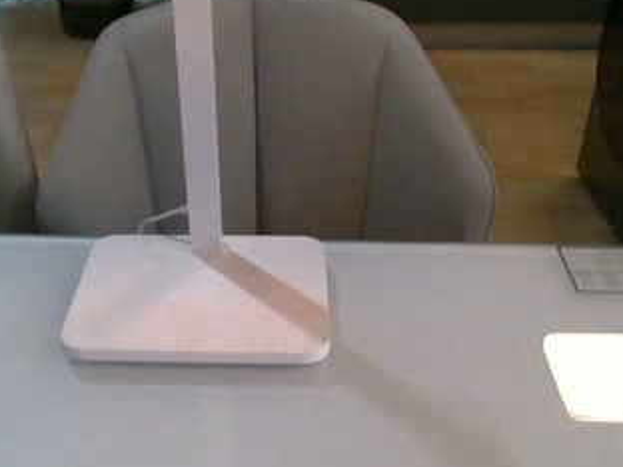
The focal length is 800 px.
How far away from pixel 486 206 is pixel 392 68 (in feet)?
0.637

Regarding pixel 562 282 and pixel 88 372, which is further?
pixel 562 282

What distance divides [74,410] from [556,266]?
468 millimetres

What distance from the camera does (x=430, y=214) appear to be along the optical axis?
3.052ft

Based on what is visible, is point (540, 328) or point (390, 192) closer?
point (540, 328)

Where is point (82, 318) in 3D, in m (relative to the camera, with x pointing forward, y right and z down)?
(0.661, -0.194, 0.072)

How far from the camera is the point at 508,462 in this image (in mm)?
577

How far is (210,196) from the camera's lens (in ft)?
2.323

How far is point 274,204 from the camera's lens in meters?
1.014

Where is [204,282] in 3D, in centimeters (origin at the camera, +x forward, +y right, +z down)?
(71.1, -9.7, 4.4)

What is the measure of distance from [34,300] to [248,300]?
20.1 cm

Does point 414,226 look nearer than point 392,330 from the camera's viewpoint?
No

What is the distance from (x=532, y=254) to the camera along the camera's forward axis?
2.628 feet

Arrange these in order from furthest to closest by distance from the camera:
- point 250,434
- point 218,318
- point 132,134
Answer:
1. point 132,134
2. point 218,318
3. point 250,434

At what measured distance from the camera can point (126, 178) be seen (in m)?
0.906

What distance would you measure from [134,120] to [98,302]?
30.2 cm

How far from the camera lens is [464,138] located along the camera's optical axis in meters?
0.911

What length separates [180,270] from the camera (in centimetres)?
72.5

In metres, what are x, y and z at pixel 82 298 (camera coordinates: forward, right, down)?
(0.684, -0.201, 0.057)

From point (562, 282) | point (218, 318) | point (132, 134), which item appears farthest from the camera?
point (132, 134)

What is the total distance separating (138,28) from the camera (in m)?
0.901

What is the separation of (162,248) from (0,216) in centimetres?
27.2

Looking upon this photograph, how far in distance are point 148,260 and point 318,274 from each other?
15.9 centimetres
